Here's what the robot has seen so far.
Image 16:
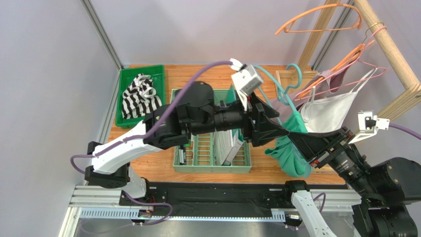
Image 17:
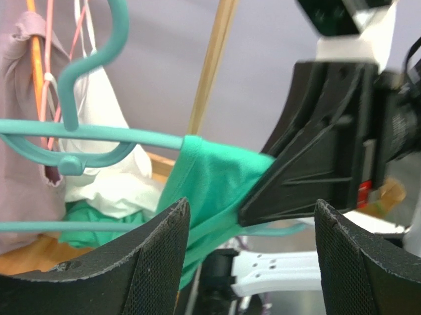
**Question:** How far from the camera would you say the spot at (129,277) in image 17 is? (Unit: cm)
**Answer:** The distance from the camera to the spot at (129,277) in image 17 comes out to 8.0 cm.

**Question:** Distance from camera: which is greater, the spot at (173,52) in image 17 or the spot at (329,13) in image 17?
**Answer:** Of the spot at (173,52) in image 17 and the spot at (329,13) in image 17, the more distant from the viewpoint is the spot at (173,52) in image 17.

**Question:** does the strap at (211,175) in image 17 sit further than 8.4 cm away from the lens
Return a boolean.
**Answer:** true

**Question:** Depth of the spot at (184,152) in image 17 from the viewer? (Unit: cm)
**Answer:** The spot at (184,152) in image 17 appears at a camera distance of 19.0 cm.

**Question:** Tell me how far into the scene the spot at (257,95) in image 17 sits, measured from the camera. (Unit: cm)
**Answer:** By my estimate, the spot at (257,95) in image 17 is 65.1 cm from the camera.

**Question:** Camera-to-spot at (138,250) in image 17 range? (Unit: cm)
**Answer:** The range from the camera to the spot at (138,250) in image 17 is 9.1 cm.

